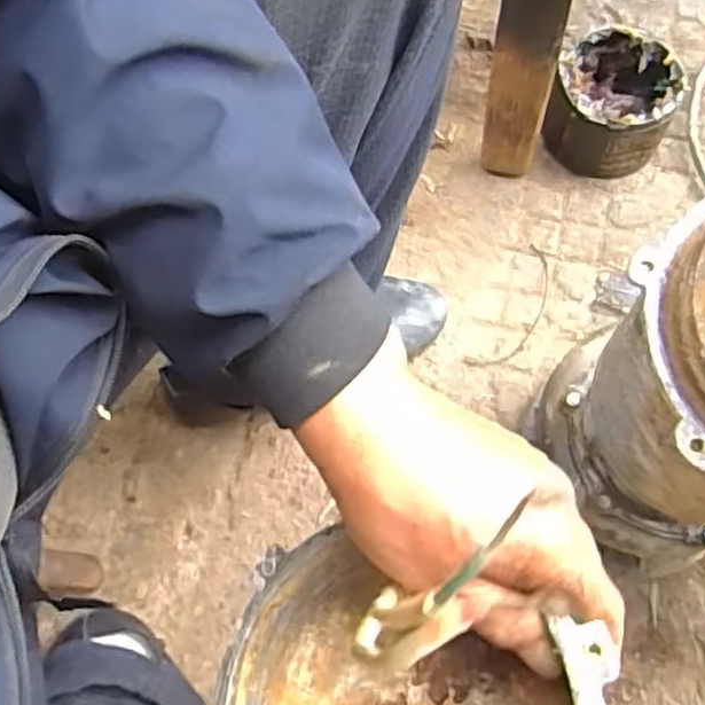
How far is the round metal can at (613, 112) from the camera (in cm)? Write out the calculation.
Endpoints: (611, 25), (611, 180)
Physical span ≈ 15.7 cm
Span in pixels = 180 − 25 = 155 px
Focal length ≈ 770 px
Depth = focal length × physical span / span in pixels = 770 × 15.7 / 155 = 78.0 cm
